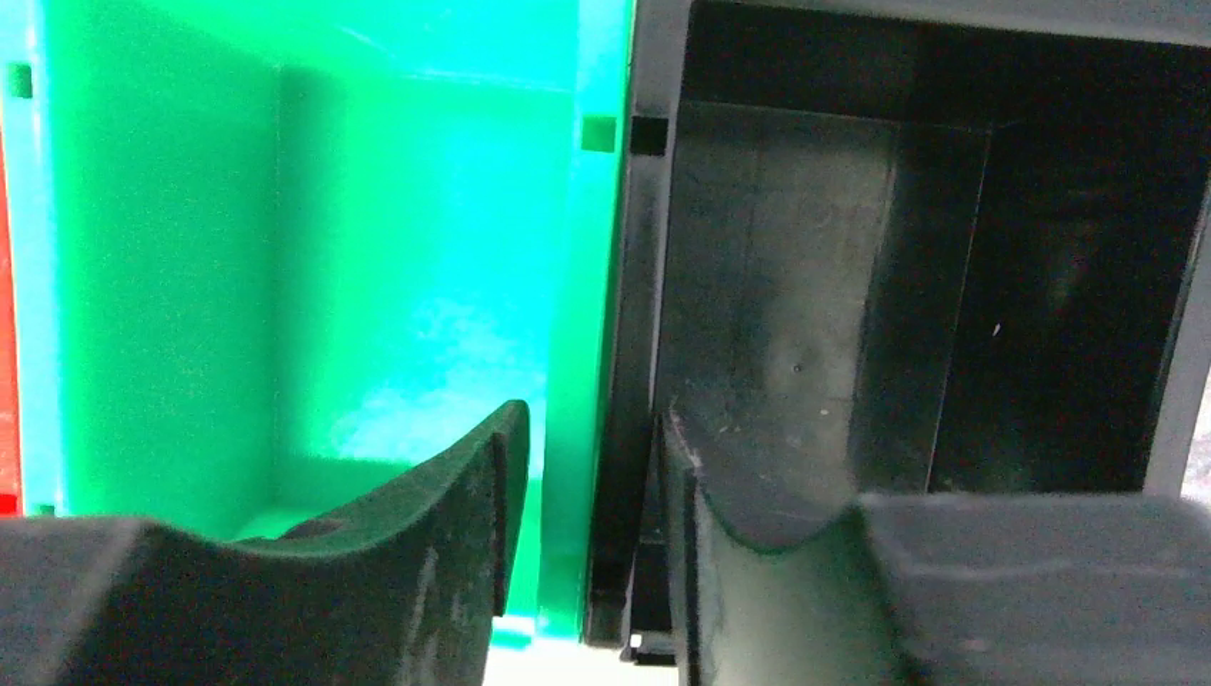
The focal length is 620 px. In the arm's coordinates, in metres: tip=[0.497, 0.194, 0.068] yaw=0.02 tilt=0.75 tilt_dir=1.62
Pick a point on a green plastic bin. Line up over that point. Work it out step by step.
Green plastic bin: pixel (317, 170)
Where the gripper would land: (592, 417)
Error right in the image ≈ -0.091 m
Error up in the image ≈ 0.066 m
Image right, in the arm's axes = (cos(yaw), sin(yaw)) = (cos(0.02), sin(0.02)) = (1.000, 0.020)
Image up, in the arm's axes = (-sin(yaw), cos(yaw)) = (-0.020, 1.000)
Move = error right × image right + error up × image up = -0.091 × (1.000, 0.020) + 0.066 × (-0.020, 1.000) = (-0.092, 0.064) m
Target = tip + move = (0.497, 0.194) + (-0.092, 0.064) = (0.405, 0.258) m
Distance to move = √((-0.092)² + 0.064²) = 0.112 m
Lined up before moving (within 0.02 m)? 0.112 ≥ 0.02, so no
